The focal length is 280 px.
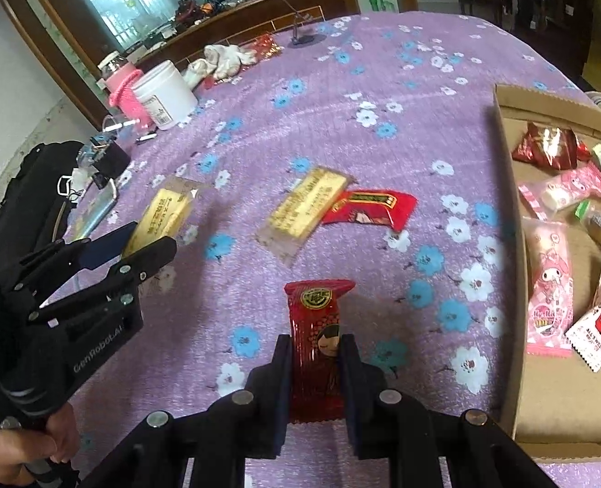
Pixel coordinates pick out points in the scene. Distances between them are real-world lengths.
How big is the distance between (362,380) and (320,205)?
0.478 feet

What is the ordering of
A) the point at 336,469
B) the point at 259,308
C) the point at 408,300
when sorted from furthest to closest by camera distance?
the point at 259,308 > the point at 408,300 > the point at 336,469

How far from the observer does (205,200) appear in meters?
0.27

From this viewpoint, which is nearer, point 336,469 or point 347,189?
point 336,469

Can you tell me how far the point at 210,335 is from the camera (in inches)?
7.60

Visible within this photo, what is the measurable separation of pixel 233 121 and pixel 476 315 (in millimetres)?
349

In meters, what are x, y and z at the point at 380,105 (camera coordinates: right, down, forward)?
(0.085, -0.154, 0.274)

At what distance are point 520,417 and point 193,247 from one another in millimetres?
281

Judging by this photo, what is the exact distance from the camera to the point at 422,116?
0.814 ft

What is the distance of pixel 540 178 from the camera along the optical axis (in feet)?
0.55

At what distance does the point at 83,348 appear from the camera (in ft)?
0.28

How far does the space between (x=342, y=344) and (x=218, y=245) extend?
6.35 inches

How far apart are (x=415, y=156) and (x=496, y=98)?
104 millimetres

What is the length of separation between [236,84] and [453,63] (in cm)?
34.7

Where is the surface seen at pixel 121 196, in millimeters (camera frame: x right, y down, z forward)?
(-266, -76, 355)

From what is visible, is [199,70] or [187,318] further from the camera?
[199,70]

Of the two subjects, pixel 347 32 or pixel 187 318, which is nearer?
pixel 187 318

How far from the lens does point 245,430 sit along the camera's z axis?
6.5 centimetres

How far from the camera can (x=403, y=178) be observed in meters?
0.21

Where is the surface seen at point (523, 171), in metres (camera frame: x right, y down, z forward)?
(0.185, -0.066, 0.176)

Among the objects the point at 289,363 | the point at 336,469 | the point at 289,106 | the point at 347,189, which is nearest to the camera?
the point at 289,363

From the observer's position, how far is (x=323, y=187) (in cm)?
21.5

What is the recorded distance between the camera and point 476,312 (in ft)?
0.47
